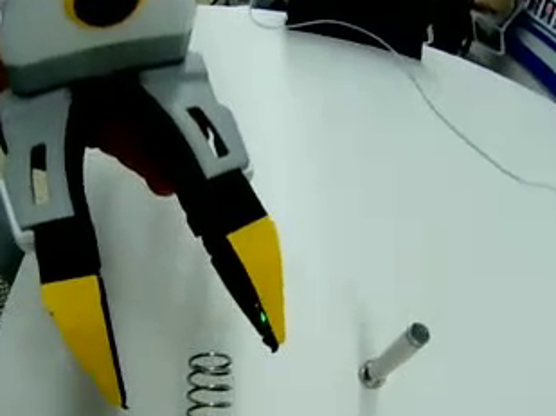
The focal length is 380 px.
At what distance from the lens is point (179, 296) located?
215mm

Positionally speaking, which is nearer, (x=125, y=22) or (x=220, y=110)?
(x=125, y=22)

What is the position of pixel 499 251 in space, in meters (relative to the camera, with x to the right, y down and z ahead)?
(0.201, 0.028, 0.299)

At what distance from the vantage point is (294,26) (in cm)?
54.4

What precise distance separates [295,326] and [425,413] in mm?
97

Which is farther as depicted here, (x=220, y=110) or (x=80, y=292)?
(x=220, y=110)

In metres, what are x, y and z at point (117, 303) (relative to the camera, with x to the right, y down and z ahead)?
(-0.094, 0.055, 0.203)

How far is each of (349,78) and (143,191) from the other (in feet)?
1.026

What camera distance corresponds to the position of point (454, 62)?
0.635 metres

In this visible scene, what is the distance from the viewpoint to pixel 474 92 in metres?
0.545

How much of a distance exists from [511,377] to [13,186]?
0.311 meters

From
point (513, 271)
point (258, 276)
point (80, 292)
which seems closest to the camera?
point (80, 292)

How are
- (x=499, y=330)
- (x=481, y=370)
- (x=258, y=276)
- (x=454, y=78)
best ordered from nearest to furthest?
(x=258, y=276) < (x=481, y=370) < (x=499, y=330) < (x=454, y=78)

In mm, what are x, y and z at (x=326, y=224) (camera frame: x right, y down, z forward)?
(35, 11, 276)

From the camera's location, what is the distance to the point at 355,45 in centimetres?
55.9

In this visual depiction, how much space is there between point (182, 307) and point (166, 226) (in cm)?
6.4

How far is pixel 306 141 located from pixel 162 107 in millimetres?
211

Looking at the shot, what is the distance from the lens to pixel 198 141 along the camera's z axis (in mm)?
147

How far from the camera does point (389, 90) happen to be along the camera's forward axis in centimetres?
46.1

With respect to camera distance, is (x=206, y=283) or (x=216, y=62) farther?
(x=216, y=62)

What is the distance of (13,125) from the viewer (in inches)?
4.69

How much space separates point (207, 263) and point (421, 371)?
15.2 centimetres

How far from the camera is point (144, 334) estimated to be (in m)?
0.194
